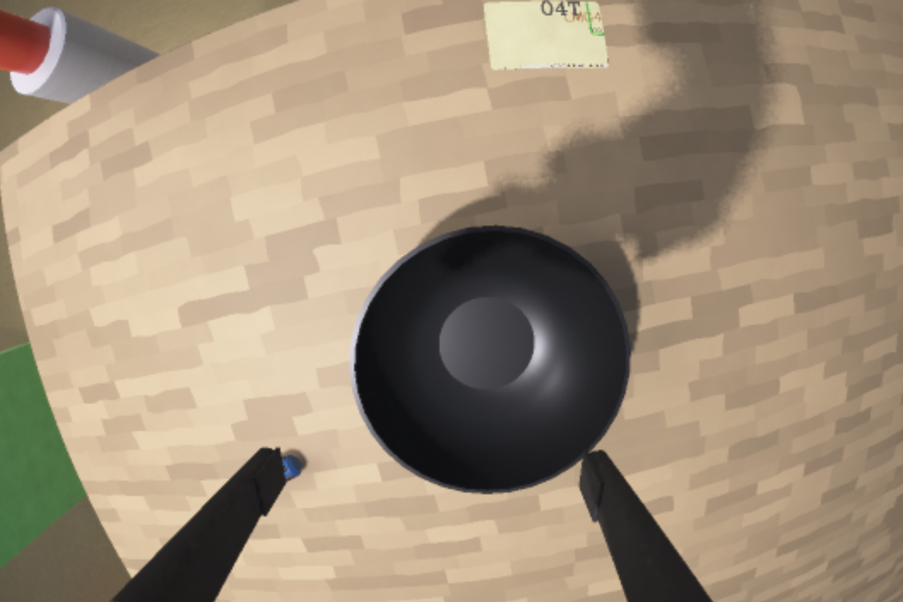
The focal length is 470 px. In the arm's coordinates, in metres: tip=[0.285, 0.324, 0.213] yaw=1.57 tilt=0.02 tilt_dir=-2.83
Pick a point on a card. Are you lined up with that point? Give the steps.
Card: at (544, 35)
Spot straight below the gripper: (446, 331)
Offset right in the picture: about 0.074 m
Offset up in the picture: about 0.213 m
Picture right, in the arm's axes = (cos(yaw), sin(yaw)) = (cos(1.57), sin(1.57)) = (0.001, 1.000)
Picture up, in the arm's axes = (-sin(yaw), cos(yaw)) = (-1.000, 0.001)
Move = offset right * picture right + offset up * picture up = 0.074 * (0.001, 1.000) + 0.213 * (-1.000, 0.001) = (-0.213, 0.074) m
Target = tip + move = (0.285, 0.324) + (-0.213, 0.074) = (0.072, 0.398) m
Length of the move = sqrt((-0.213)^2 + 0.074^2) = 0.225 m
Lined up (within 0.02 m)? 0.225 >= 0.02, so no
